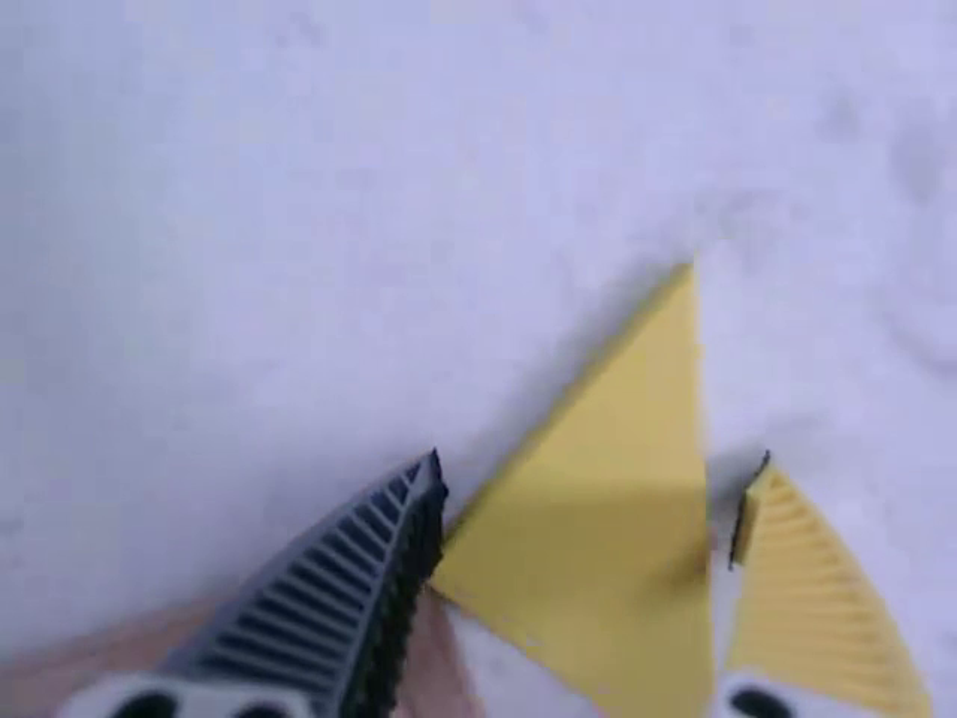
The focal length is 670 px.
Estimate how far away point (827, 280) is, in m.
0.114
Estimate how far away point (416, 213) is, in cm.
11.3
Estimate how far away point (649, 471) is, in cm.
11.9
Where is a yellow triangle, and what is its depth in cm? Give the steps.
Pixel: (579, 552)
Edge pixels: (479, 499), (703, 492)
Size in the image = √((703 − 479)² + (499 − 492)²) = 224 px
True size ≈ 4.0 cm
Distance = focal length × true size ÷ size in the image = 670 × 4.0 ÷ 224 = 12.0 cm
